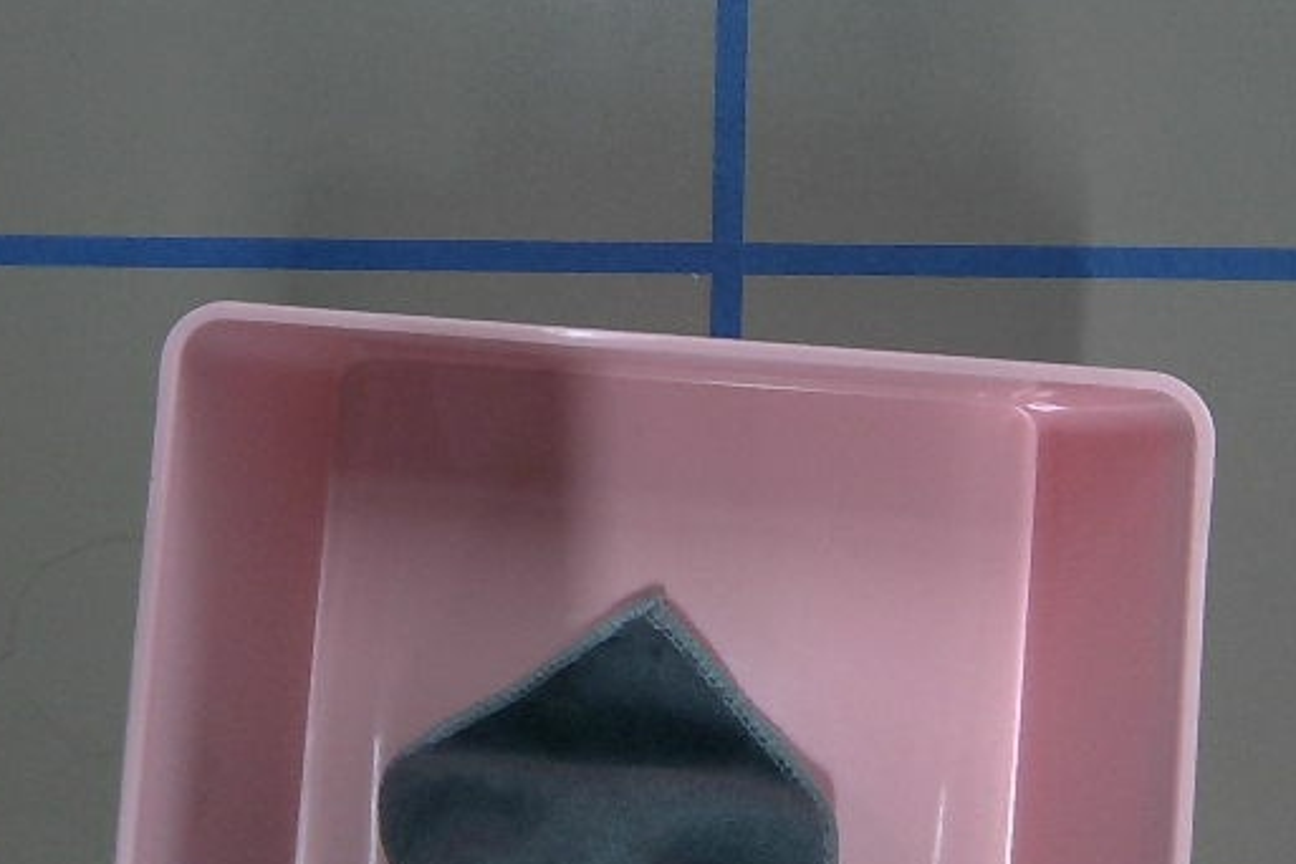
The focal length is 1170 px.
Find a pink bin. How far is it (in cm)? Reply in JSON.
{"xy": [1105, 597], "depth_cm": 31.4}
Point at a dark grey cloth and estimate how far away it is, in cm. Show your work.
Pixel: (605, 797)
Edges: (402, 757), (797, 757)
Span in the image = 797 − 402 = 395 px
True span ≈ 12.4 cm
Depth = focal length × true span ÷ span in the image = 1170 × 12.4 ÷ 395 = 36.7 cm
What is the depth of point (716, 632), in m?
0.37
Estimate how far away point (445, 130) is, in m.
0.38
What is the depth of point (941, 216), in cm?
37.4
